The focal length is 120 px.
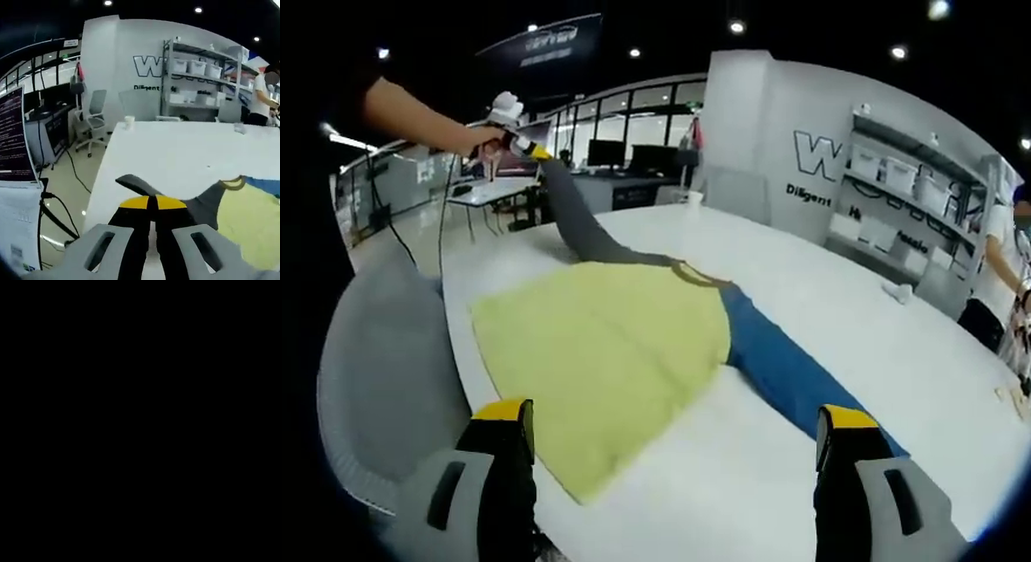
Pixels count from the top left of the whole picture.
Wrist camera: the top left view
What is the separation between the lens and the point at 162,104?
2431 mm

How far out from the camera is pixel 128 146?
0.668 metres

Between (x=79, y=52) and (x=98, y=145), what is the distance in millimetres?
2504

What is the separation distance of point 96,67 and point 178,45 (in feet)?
5.121

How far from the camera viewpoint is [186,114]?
8.470ft

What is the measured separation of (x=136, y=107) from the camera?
1159 millimetres

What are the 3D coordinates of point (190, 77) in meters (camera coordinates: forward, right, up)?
(2.300, 1.049, 1.376)

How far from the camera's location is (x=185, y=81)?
2351mm

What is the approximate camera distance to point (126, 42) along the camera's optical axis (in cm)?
194.8

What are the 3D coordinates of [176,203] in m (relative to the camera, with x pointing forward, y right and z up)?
(0.086, 0.027, -0.051)

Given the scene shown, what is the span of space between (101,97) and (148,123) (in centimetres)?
124.5

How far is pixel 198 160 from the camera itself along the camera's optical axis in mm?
532

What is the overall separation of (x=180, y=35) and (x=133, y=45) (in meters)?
1.051

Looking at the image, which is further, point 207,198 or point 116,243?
point 207,198

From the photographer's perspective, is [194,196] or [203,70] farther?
[203,70]

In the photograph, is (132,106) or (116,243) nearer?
(116,243)

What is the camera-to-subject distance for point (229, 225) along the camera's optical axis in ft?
0.733
